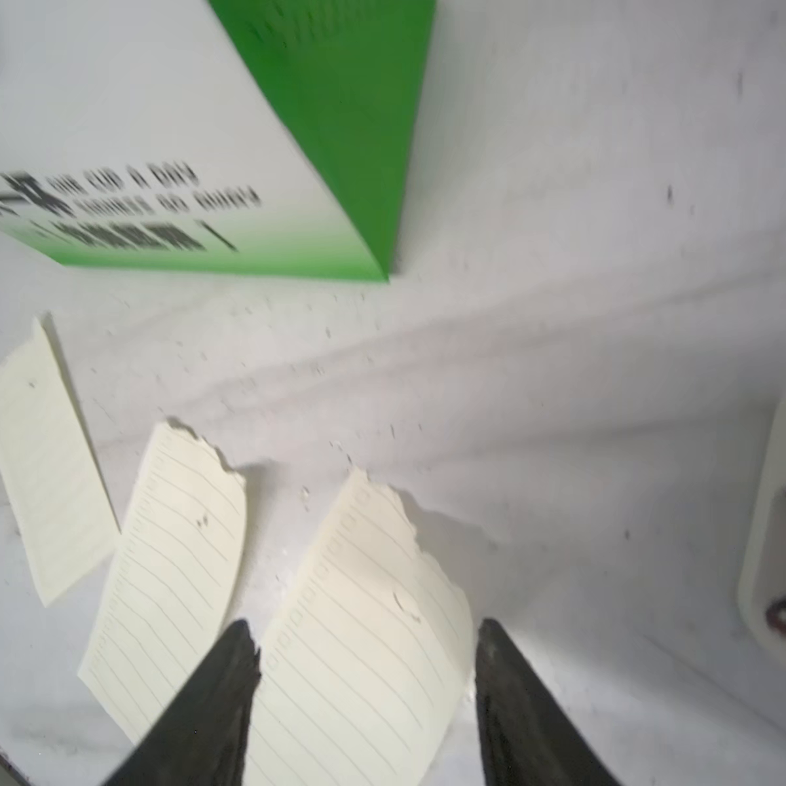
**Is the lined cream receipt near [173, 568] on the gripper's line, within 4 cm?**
no

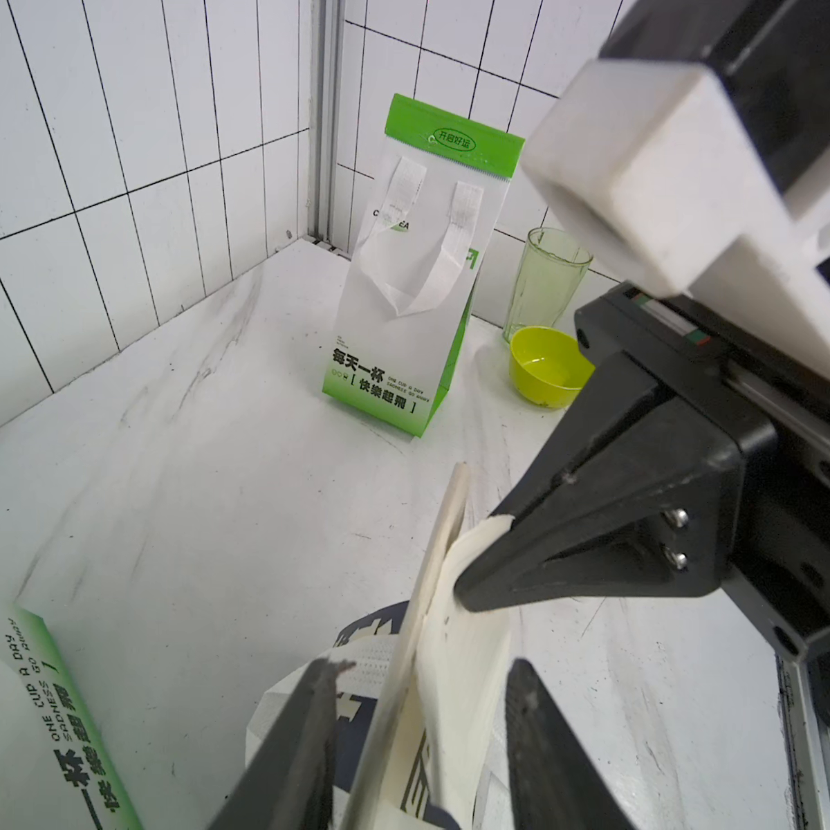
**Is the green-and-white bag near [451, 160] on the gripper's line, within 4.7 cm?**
no

